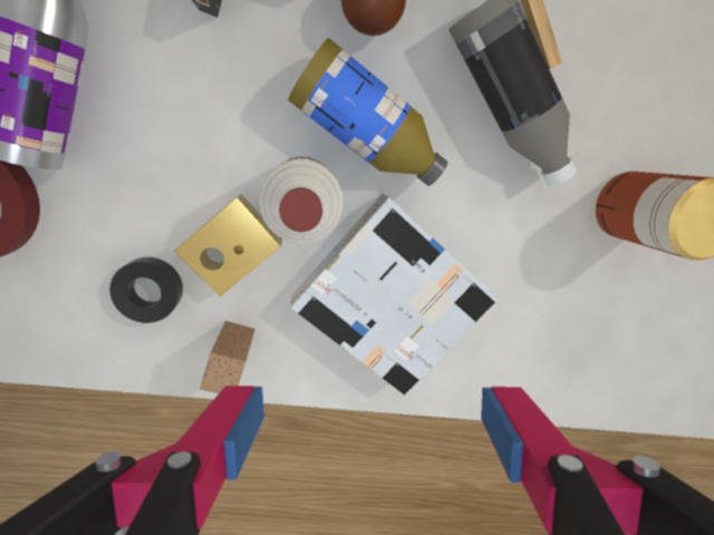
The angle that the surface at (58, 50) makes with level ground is 52 degrees.
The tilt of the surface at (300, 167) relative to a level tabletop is 56 degrees.
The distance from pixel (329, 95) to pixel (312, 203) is 5 inches.
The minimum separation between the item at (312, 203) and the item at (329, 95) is 1 inch.
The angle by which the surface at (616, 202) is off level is 90 degrees.
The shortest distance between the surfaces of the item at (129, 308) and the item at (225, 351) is 2 inches.
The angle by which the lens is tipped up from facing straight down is 17 degrees.
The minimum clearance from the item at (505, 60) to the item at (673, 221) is 2 inches.
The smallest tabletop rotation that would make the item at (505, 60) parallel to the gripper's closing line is 57 degrees.
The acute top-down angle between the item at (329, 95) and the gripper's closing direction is 37 degrees.
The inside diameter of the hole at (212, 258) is 1 inch.
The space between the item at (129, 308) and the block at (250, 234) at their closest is 1 inch.
